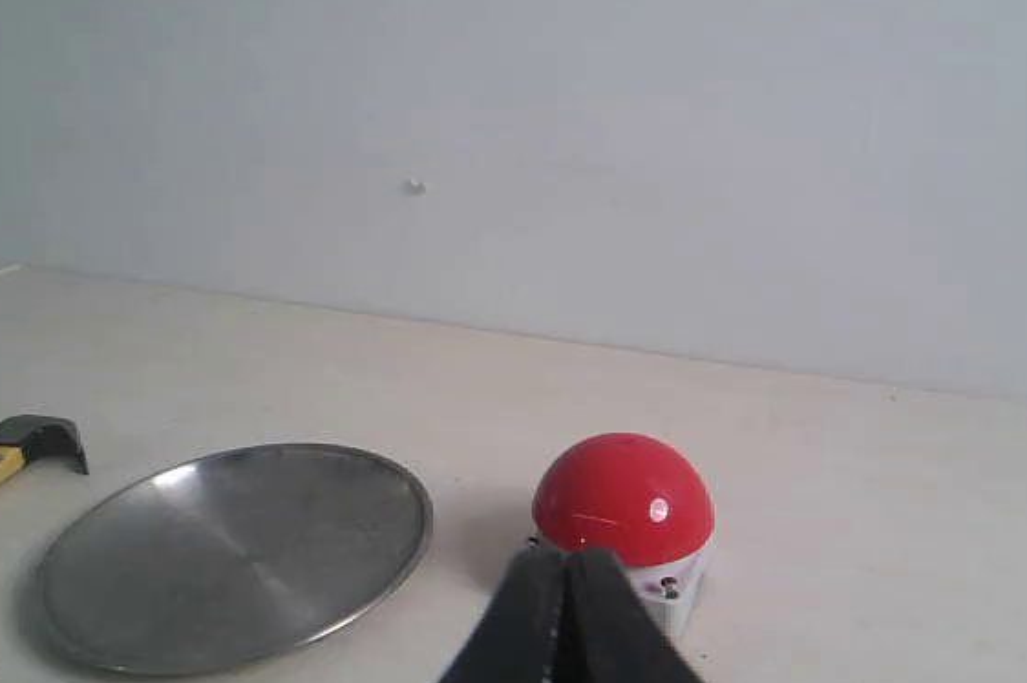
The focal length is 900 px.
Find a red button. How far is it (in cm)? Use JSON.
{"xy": [620, 497], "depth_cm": 42.8}
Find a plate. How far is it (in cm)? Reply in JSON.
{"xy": [229, 550], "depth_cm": 50.3}
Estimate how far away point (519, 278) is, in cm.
77.2
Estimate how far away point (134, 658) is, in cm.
42.2
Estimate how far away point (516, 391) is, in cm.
69.1
